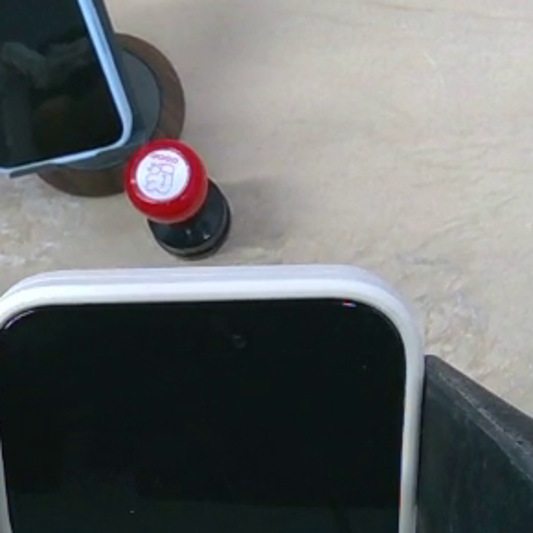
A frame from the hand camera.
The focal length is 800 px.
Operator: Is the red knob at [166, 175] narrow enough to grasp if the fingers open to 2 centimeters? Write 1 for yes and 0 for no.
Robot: 0
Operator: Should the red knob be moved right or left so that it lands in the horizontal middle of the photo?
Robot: right
